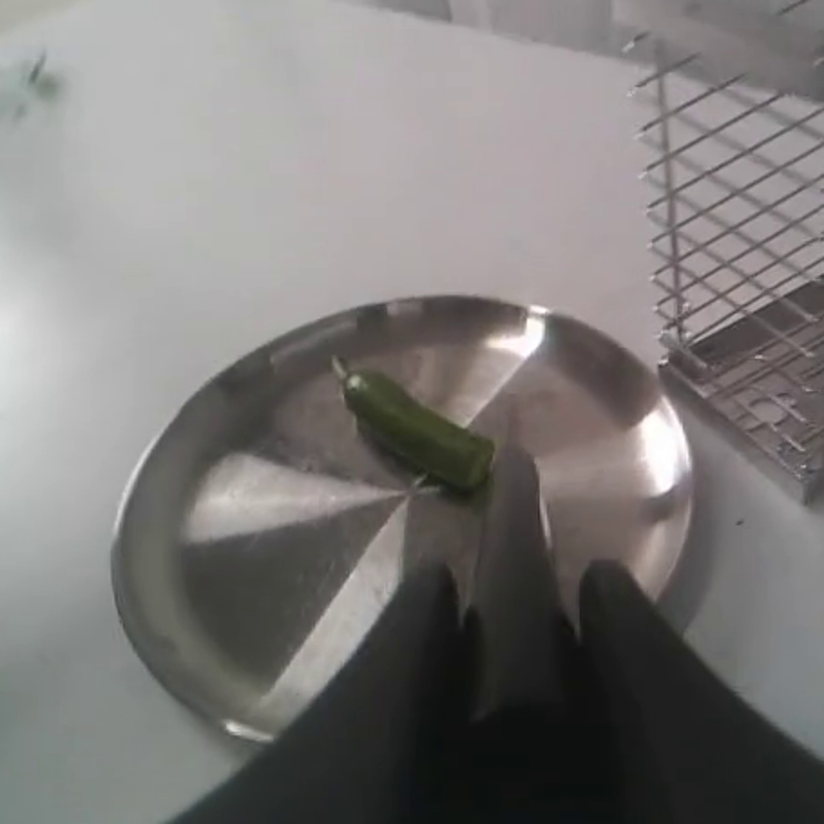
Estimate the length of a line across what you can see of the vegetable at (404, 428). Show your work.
Actual size: about 2.8 cm
Opposite edges: (390, 451), (420, 403)
Apparent size = sqrt((420 - 390)^2 + (451 - 403)^2) = 57 px
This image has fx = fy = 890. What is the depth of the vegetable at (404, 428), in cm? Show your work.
Depth = focal length * actual size / apparent size = 890 * 2.8 / 57 = 43.7 cm
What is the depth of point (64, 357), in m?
0.53
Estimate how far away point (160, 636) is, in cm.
36.1
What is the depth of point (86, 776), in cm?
33.1
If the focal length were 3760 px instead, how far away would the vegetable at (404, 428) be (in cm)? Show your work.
Depth = focal length * actual size / apparent size = 3760 * 2.8 / 57 = 184.7 cm
